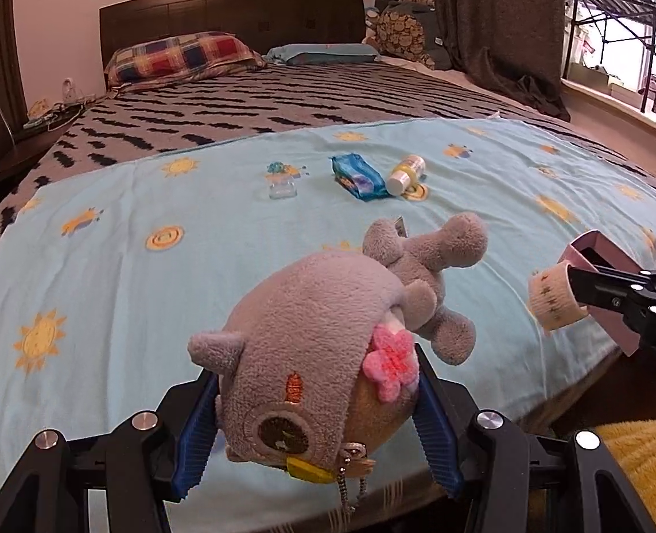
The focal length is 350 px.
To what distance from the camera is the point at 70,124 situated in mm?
1113

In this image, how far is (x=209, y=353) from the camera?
0.263 ft

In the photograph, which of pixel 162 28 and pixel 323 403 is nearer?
pixel 323 403

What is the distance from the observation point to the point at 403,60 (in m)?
1.62

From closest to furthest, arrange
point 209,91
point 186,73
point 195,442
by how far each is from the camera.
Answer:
point 195,442
point 209,91
point 186,73

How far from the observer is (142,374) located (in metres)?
0.21

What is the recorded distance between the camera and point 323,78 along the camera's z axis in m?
1.14

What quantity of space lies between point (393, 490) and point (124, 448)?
200mm

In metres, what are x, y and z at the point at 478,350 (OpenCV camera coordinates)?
(0.109, 0.061, 0.234)

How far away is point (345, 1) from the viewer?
5.382 feet

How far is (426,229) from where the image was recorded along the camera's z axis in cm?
35.2

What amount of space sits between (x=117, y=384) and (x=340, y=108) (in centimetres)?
73.3

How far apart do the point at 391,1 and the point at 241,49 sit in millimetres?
990

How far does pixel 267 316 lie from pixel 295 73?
1.40 meters

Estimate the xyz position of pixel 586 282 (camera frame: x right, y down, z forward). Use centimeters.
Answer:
(14.0, 0.9, 15.4)

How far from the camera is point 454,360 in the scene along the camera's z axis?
0.14m

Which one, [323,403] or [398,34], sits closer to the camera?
[323,403]

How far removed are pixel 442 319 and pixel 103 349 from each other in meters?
0.24

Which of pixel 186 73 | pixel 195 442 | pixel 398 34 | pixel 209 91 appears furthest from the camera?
pixel 398 34

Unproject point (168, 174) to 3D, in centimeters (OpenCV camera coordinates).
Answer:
(-23.9, -13.9, 48.2)

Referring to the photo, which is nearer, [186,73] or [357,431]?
[357,431]

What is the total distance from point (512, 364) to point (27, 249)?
530 millimetres

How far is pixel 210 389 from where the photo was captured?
0.09 metres
